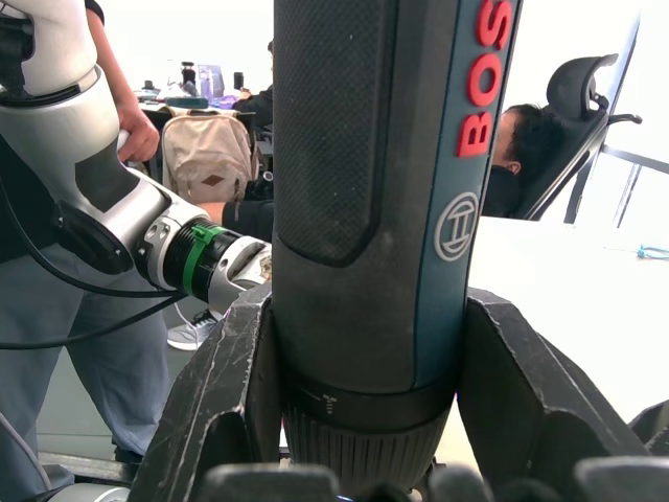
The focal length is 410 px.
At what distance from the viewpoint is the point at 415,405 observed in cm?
7.6

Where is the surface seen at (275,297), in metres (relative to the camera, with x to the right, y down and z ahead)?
(-0.012, 0.009, 0.078)

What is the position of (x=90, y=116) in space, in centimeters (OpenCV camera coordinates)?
(-15.1, -8.0, 25.0)

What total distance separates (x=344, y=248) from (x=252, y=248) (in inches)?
8.57

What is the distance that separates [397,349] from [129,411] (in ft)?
3.08

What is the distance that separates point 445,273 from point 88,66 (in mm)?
264

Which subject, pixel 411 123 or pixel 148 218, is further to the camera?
pixel 148 218

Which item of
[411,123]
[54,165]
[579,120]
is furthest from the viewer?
[579,120]

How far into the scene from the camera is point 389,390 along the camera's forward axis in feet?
0.24

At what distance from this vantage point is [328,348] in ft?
0.23

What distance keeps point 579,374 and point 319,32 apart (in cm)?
6.3

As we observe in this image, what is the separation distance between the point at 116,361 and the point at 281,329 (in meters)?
0.83

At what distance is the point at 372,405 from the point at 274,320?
0.02 m

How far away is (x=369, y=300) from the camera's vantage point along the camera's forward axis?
0.214ft

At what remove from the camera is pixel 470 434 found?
0.262 feet

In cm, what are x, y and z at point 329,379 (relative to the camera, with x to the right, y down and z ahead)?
(-0.1, 2.4, 7.4)

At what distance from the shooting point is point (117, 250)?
0.937 ft

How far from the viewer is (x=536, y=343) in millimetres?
67

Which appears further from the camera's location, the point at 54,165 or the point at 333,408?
the point at 54,165

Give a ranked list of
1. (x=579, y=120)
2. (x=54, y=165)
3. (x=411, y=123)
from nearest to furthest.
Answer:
(x=411, y=123) < (x=54, y=165) < (x=579, y=120)

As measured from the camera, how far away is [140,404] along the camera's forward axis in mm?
837

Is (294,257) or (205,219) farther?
(205,219)

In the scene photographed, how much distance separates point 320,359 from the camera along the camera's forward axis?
7.3 centimetres
